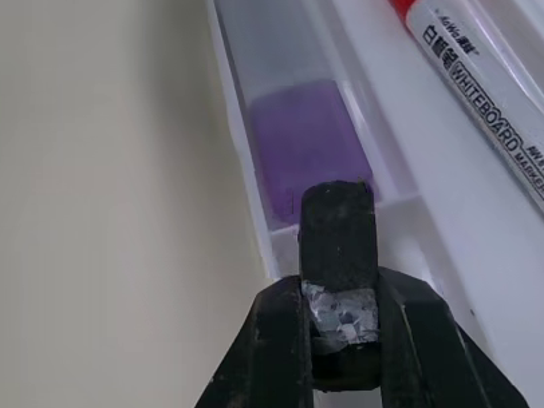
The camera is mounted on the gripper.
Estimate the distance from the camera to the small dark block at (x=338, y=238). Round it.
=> Roughly 10 cm
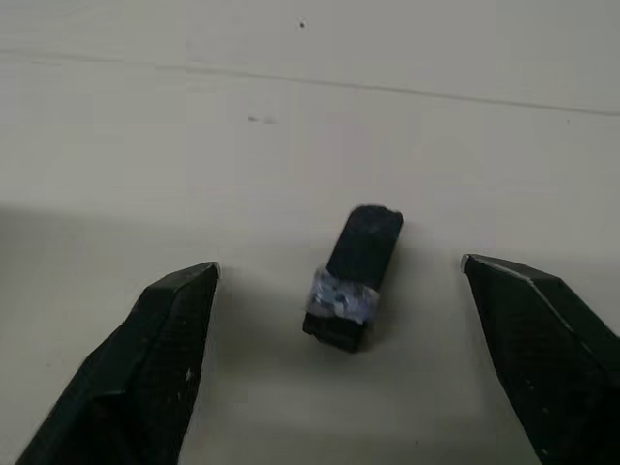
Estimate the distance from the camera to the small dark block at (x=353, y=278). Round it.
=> Roughly 9 cm
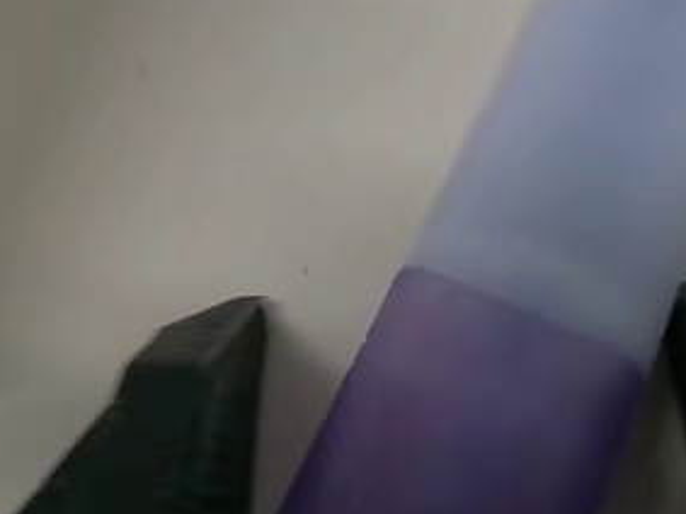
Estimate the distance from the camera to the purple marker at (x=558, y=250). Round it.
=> Roughly 9 cm
